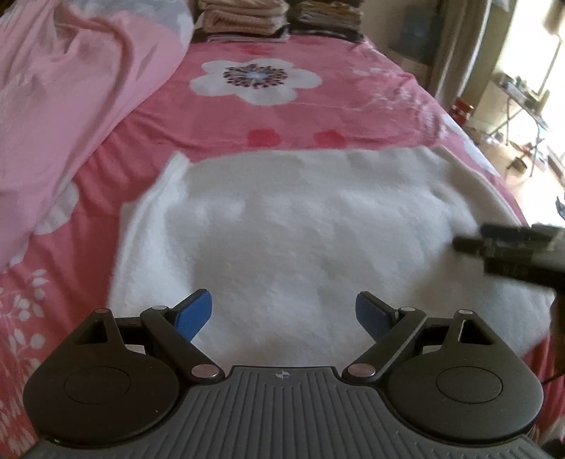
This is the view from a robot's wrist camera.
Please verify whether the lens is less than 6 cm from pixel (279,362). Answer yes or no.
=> No
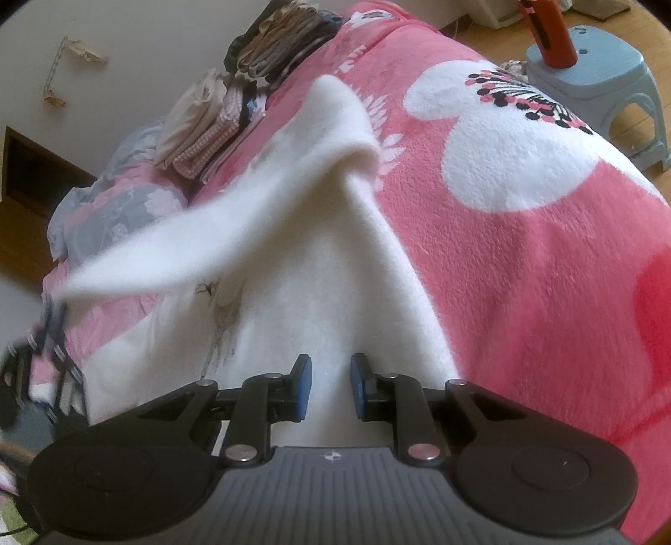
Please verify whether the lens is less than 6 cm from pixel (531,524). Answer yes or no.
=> Yes
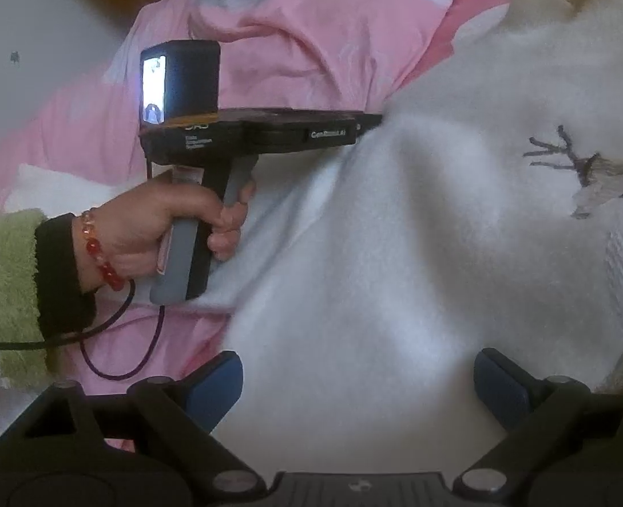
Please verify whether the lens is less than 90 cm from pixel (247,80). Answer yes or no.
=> Yes
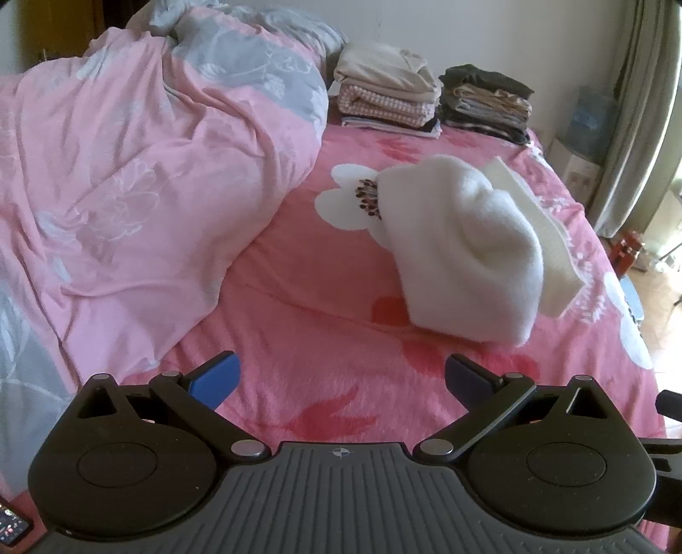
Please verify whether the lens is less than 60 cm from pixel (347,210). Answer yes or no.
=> Yes
